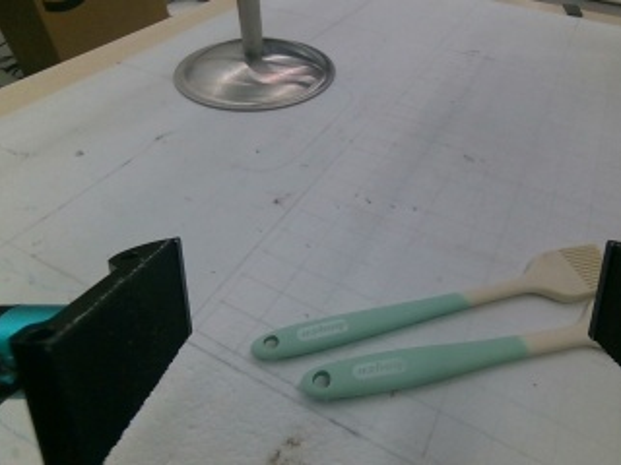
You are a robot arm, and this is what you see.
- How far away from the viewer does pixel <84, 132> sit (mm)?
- 335 millimetres
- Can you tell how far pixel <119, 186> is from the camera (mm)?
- 289 millimetres
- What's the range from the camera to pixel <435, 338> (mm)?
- 203 millimetres
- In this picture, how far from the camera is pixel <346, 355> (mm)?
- 199 millimetres
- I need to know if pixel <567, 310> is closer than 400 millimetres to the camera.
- Yep
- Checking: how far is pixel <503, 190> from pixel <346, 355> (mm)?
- 166 millimetres
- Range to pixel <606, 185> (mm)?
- 282 millimetres
